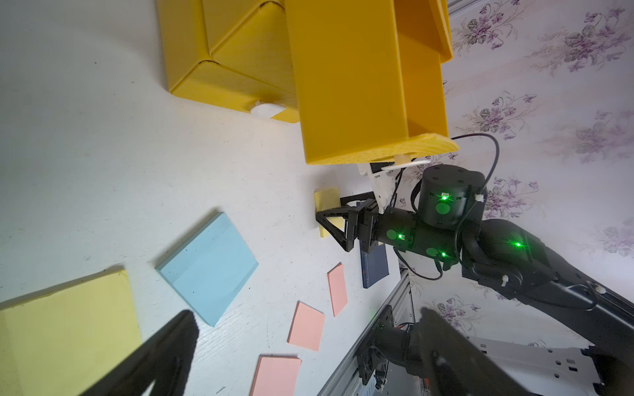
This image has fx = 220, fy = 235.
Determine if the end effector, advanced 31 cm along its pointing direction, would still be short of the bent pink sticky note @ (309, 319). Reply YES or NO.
NO
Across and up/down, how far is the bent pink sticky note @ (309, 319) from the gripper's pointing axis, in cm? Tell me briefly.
You'd move 0.7 cm left and 23.4 cm down.
